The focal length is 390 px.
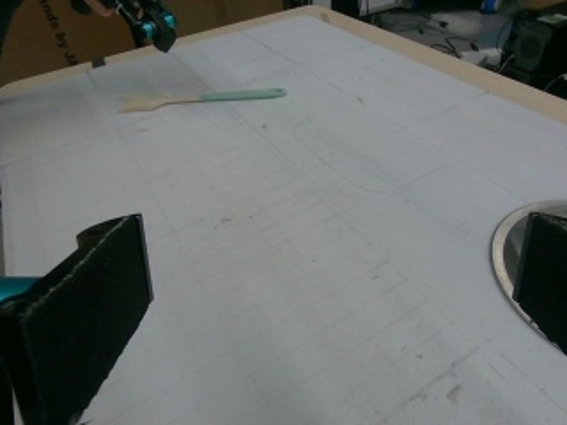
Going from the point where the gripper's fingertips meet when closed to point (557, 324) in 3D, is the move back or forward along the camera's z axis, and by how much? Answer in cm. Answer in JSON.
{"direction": "back", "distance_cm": 3.6}

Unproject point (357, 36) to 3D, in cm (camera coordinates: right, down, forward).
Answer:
(11.4, -27.3, 59.2)

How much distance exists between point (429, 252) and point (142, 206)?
23.8 centimetres

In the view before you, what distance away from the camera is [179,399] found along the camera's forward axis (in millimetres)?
214

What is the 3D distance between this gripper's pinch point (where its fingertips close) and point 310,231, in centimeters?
18.8

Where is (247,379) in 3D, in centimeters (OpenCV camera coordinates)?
(-2.0, 9.5, 21.9)

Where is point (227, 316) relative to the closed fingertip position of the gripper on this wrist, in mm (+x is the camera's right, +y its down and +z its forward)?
(-47, 61, 139)

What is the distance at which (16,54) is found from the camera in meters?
1.613

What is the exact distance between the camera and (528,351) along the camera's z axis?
0.217 meters

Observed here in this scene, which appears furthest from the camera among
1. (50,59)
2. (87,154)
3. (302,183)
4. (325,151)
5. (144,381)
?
(50,59)

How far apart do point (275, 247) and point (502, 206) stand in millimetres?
183

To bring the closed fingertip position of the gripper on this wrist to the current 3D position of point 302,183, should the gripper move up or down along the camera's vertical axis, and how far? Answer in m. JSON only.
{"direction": "up", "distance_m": 0.032}

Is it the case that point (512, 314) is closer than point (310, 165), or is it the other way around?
point (512, 314)

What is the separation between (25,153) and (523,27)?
5.428 ft

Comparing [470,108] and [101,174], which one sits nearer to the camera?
[101,174]

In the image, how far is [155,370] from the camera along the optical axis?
0.748 ft

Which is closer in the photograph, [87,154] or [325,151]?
[325,151]

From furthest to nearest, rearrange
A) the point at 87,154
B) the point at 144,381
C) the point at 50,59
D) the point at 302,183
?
the point at 50,59
the point at 87,154
the point at 302,183
the point at 144,381

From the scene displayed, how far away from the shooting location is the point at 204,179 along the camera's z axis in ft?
1.175

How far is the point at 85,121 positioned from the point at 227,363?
36.6 cm

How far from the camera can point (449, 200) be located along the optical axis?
0.311 metres

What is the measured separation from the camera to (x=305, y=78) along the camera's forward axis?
49.6 cm

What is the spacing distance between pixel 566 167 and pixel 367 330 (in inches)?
9.63

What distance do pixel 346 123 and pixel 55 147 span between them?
1.036 feet

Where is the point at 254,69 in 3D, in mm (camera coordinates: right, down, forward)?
(-40, -196, 530)

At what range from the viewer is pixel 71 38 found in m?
1.681

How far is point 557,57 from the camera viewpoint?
1379 millimetres
